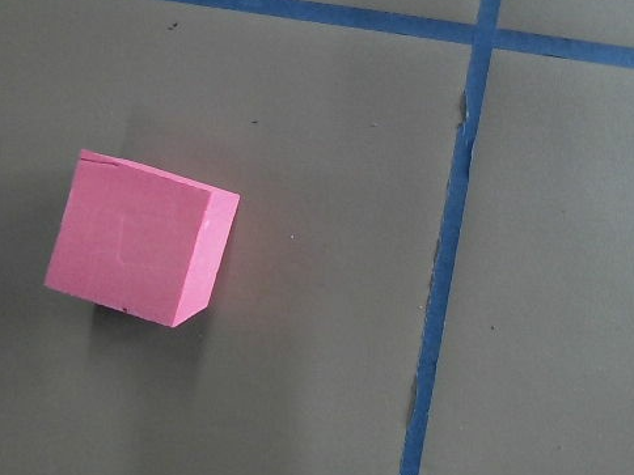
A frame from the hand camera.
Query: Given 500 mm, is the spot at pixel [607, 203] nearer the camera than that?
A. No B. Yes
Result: B
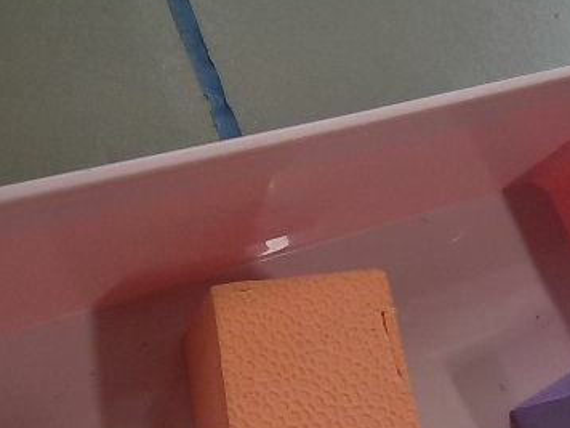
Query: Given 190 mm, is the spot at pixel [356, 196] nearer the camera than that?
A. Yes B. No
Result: B
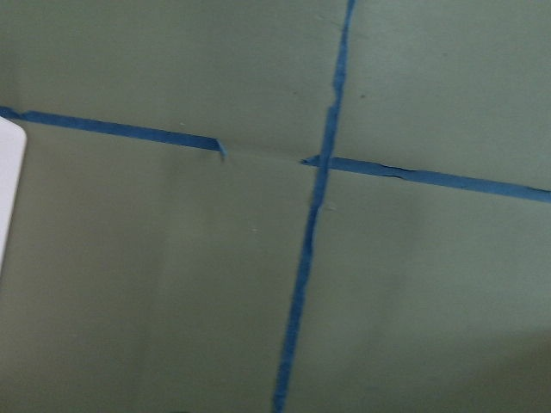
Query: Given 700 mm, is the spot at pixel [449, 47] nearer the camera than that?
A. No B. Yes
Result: B
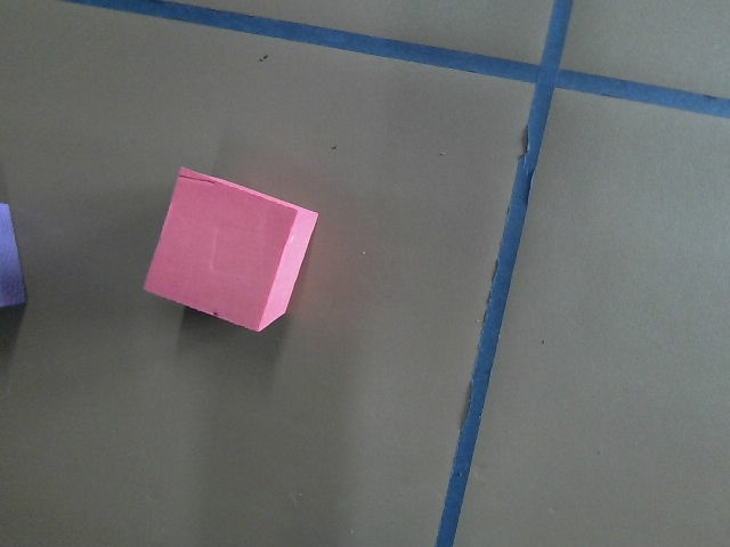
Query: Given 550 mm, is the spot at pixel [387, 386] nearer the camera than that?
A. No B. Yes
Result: B
